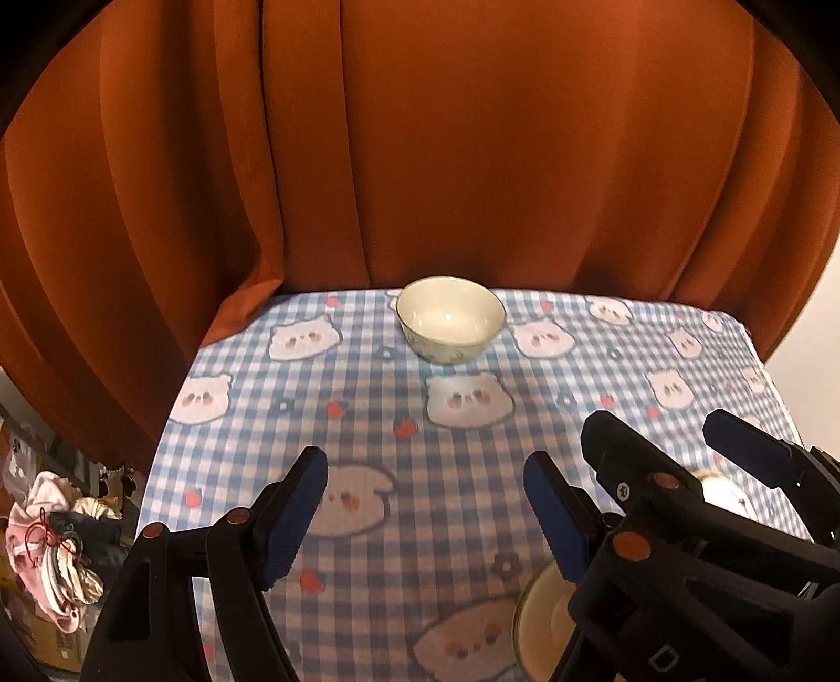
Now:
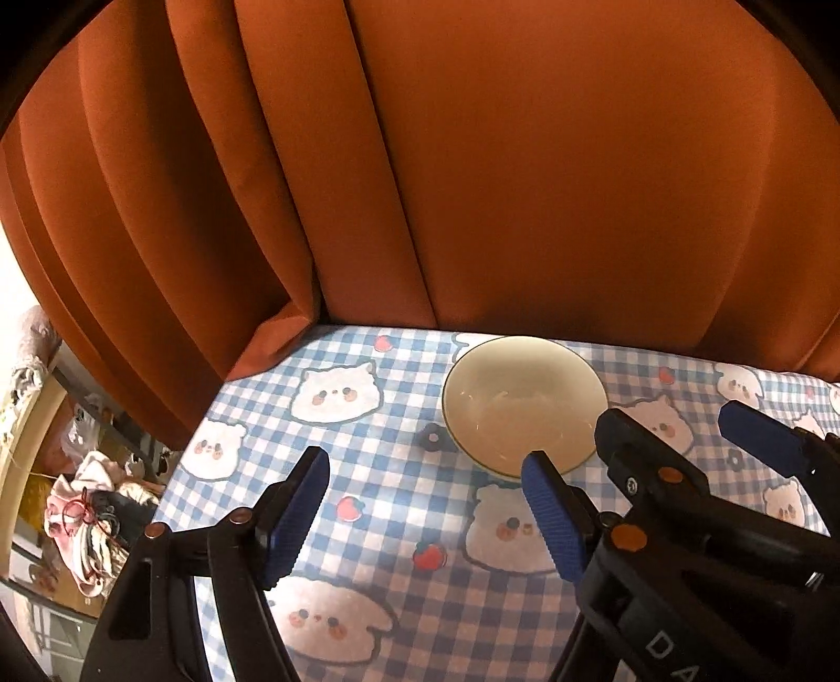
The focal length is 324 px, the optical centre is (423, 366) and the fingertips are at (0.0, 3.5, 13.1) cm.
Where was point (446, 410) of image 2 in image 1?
[400, 323]
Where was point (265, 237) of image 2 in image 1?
[257, 214]
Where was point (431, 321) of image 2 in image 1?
[367, 283]
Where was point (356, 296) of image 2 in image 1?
[312, 263]
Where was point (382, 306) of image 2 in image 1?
[330, 271]
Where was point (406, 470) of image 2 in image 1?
[372, 376]
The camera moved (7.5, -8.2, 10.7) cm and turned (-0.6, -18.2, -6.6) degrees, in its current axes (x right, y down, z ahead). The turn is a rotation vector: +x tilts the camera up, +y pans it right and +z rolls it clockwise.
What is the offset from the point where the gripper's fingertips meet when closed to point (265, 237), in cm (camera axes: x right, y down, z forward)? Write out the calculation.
Match in image 1: (257, 214)
Lens distortion: too large to triangulate
Depth ≈ 24.9 cm
Right of the camera ≈ -14.1 cm
Down from the camera ≈ -11.6 cm
From the fingertips = (right, down, depth) - fingertips = (-14.1, -11.6, 24.9) - (0.0, 3.5, 13.1) = (-14.1, -15.1, 11.8) cm
Is that point where the fingertips would close? no
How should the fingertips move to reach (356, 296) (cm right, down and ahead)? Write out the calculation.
Match in image 1: (312, 263)
Lens distortion: too large to triangulate
Depth ≈ 34.9 cm
Right of the camera ≈ -7.4 cm
Down from the camera ≈ -7.8 cm
From the fingertips = (right, down, depth) - fingertips = (-7.4, -7.8, 34.9) - (0.0, 3.5, 13.1) = (-7.4, -11.3, 21.8) cm
Is that point where the fingertips would close? no
